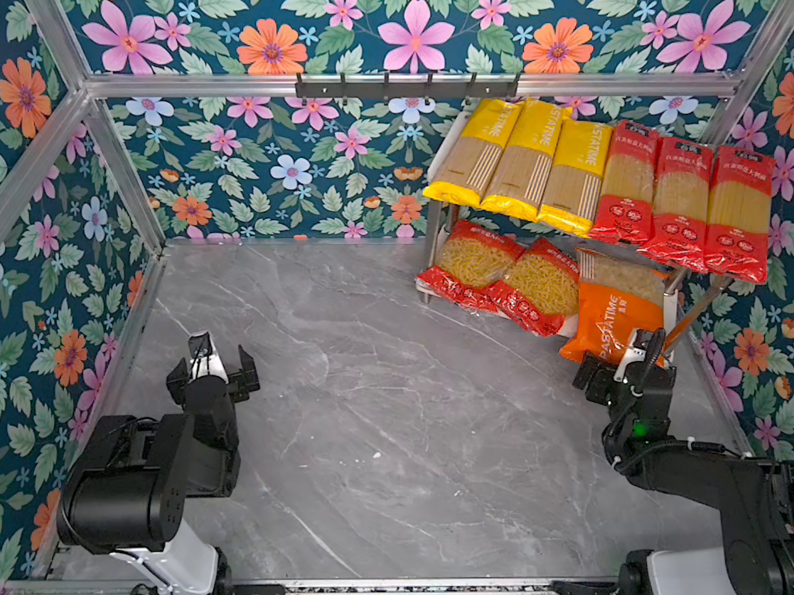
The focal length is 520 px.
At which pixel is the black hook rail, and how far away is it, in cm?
(384, 90), 94.0 cm
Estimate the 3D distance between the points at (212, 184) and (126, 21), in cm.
35.3
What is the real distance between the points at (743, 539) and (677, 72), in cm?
80.7
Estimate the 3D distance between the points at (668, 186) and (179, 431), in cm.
75.0
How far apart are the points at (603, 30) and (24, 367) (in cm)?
111.6
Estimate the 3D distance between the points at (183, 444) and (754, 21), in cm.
108.4
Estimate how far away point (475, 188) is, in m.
0.79
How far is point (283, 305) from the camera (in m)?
1.12
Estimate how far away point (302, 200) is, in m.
1.18
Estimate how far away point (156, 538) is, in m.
0.47
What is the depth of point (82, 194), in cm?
99.6
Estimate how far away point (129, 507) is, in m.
0.46
